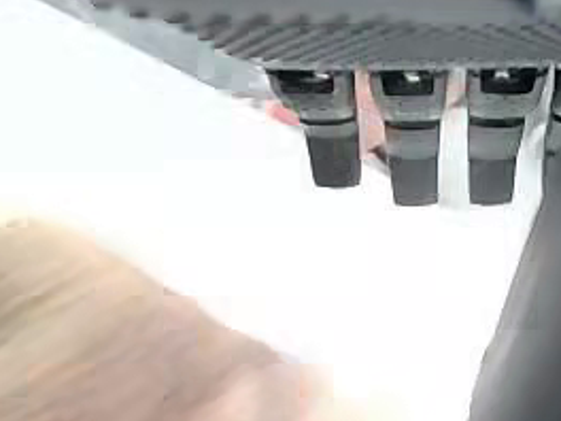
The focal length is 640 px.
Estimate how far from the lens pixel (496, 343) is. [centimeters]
Roughly 7.1 cm.
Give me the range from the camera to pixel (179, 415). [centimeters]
Depth: 14.5 cm.
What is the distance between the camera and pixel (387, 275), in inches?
Its depth is about 12.6 in.
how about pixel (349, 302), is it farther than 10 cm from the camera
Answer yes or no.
yes
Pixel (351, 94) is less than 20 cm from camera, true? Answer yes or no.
yes
